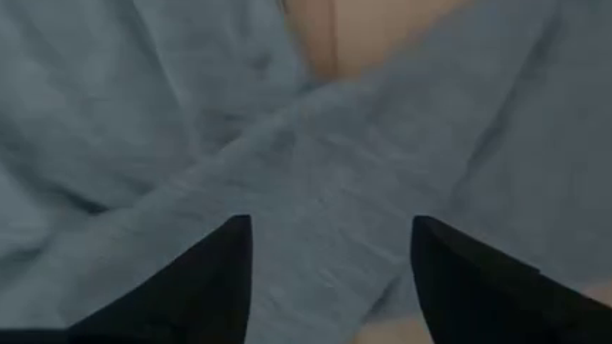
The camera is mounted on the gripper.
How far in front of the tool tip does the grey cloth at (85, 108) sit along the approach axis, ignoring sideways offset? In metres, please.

0.065m

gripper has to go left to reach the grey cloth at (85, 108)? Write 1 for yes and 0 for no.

1

